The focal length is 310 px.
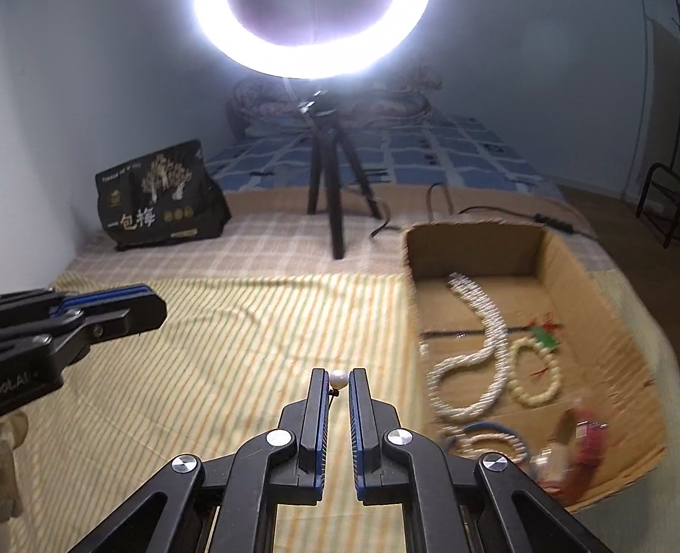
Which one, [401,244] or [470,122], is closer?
[401,244]

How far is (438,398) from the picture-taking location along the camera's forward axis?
0.21 m

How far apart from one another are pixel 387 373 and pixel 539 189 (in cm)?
58.8

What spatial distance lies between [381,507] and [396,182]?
549 millimetres

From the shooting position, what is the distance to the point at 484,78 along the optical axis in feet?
3.91

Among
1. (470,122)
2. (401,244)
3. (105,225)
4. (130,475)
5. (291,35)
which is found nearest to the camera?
(130,475)

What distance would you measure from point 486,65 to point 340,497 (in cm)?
172.0

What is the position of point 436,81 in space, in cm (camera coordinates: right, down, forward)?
(33.5, -68.9, 88.6)

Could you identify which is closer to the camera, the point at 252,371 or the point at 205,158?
the point at 252,371

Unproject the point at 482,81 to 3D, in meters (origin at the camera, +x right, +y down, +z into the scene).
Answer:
(0.709, -0.993, 1.205)

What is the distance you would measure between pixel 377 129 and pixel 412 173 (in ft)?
1.54

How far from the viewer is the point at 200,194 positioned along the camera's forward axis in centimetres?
40.9

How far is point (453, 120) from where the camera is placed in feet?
3.85

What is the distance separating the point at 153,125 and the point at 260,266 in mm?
653

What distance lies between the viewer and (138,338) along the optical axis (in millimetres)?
288

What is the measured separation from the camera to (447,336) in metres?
0.25

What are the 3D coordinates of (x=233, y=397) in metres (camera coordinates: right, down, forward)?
(-0.088, 0.098, 0.228)

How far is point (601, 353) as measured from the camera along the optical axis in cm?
18.6

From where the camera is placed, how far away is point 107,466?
16.9cm

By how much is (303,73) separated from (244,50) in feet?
0.25

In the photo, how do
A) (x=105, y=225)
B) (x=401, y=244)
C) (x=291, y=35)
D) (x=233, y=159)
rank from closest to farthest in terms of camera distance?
(x=291, y=35)
(x=401, y=244)
(x=105, y=225)
(x=233, y=159)

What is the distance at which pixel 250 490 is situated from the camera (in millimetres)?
53

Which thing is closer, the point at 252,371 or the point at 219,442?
the point at 219,442
